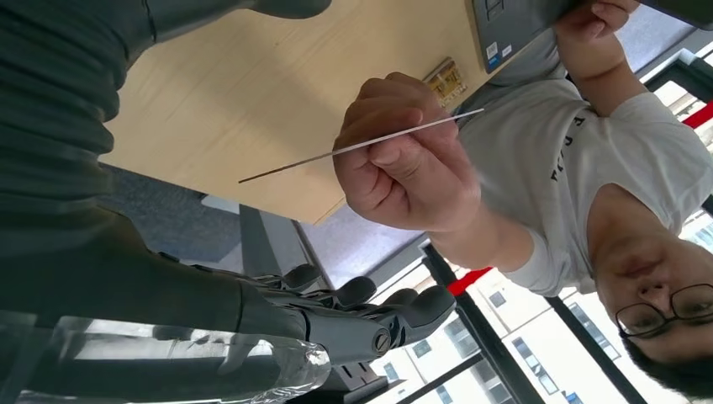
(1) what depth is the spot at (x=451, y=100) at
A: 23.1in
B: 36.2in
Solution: A: 23.1in
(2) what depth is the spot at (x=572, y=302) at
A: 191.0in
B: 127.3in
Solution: B: 127.3in
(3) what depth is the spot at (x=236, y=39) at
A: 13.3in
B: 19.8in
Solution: A: 13.3in
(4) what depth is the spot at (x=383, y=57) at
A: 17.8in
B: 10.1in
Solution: A: 17.8in
